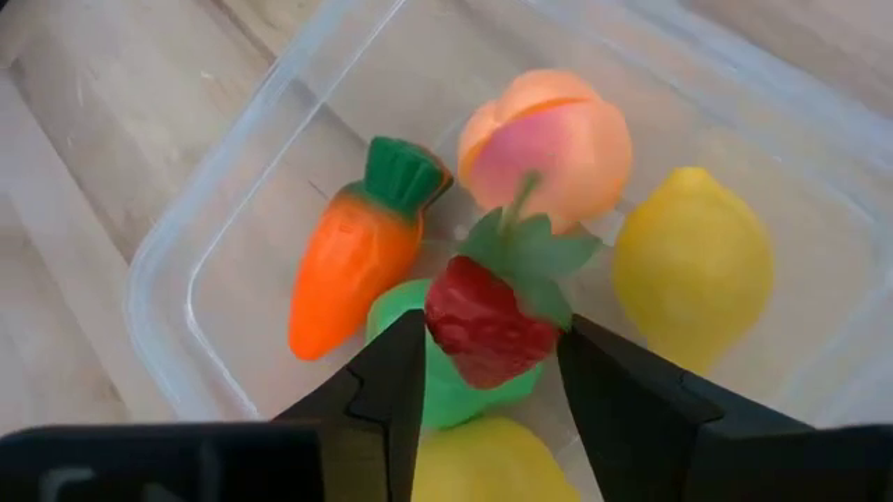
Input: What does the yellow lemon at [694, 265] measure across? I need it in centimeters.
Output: About 4.6 centimeters.
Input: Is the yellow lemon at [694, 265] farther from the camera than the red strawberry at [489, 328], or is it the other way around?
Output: The yellow lemon sits farther back.
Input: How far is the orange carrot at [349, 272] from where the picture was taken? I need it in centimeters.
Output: It's 15.7 centimeters away.
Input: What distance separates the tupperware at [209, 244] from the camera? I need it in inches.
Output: 9.0 inches.
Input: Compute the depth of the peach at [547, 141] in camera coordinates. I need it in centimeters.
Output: Somewhere near 12.7 centimeters.
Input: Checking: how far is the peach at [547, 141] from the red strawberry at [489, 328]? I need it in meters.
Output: Estimated: 0.061 meters.
